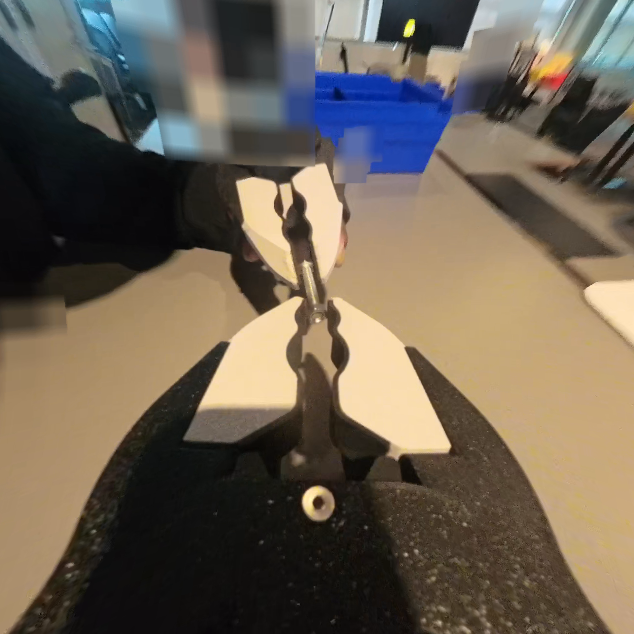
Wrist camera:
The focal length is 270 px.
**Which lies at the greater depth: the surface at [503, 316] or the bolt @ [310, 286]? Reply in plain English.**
The farther one is the surface at [503, 316].

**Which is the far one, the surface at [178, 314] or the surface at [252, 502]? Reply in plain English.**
The surface at [178, 314] lies farther out.

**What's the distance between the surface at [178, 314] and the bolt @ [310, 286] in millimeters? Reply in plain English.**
Straight line: 160 mm.

